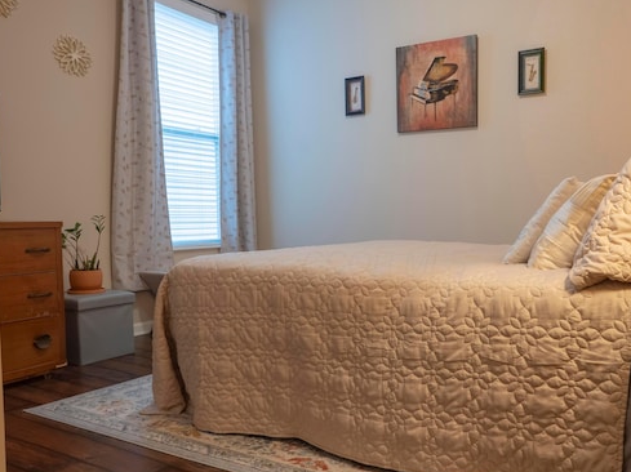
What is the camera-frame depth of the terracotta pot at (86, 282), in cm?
313.9
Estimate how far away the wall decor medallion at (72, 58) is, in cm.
327.5
